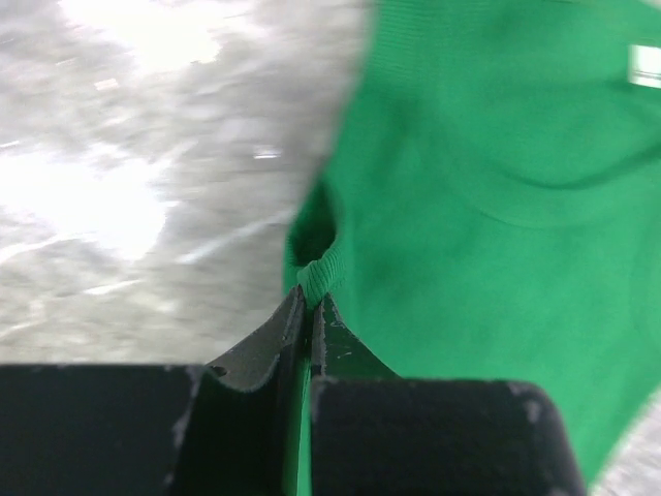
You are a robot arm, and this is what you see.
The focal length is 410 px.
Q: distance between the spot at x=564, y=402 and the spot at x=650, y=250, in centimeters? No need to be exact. Around 12 cm, point to point.
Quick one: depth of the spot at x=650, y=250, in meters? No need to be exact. Close to 0.26 m.
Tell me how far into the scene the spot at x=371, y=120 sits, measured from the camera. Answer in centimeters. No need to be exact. Estimated at 19 cm.
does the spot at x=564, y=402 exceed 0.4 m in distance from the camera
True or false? False.
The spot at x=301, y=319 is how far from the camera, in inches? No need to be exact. Roughly 4 in.
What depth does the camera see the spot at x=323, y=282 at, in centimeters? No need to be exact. I'd say 14 cm.
